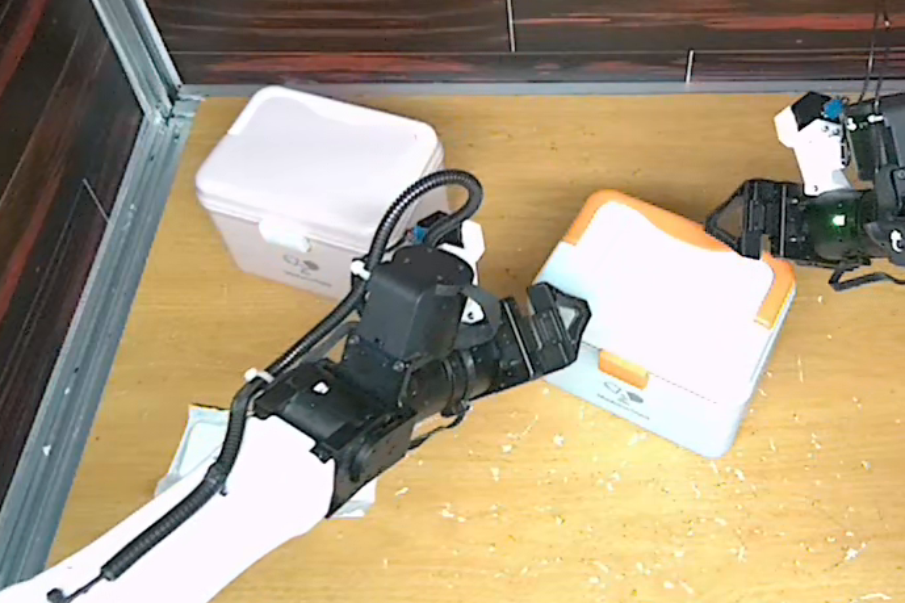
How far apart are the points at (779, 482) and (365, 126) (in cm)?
53.7
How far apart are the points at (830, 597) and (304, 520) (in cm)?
50.6
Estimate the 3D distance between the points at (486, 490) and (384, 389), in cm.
31.8
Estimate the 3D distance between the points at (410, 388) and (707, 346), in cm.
31.5
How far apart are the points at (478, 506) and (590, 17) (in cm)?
57.7
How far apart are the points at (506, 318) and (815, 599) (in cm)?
39.1
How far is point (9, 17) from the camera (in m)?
0.944
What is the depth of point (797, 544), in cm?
87.3
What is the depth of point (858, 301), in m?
1.020
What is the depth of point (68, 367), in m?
1.038
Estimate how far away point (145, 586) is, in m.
0.465
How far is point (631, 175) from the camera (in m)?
1.145
